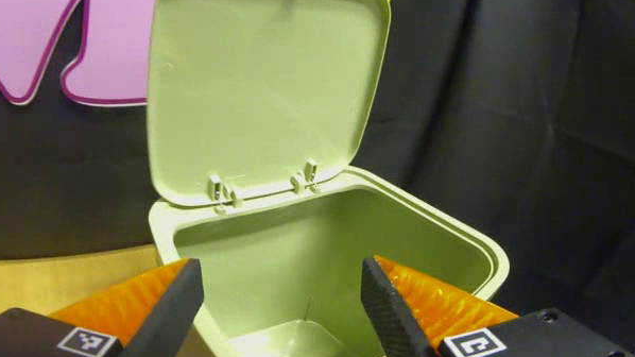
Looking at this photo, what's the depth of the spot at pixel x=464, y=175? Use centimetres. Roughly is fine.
75 cm
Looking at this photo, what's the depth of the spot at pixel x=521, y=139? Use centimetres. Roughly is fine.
62 cm
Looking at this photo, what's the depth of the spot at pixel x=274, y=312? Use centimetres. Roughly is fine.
41 cm
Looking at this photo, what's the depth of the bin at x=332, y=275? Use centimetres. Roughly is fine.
39 cm
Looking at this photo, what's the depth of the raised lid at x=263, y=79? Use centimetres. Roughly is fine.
22 cm
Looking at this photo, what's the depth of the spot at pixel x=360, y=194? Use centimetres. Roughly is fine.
31 cm
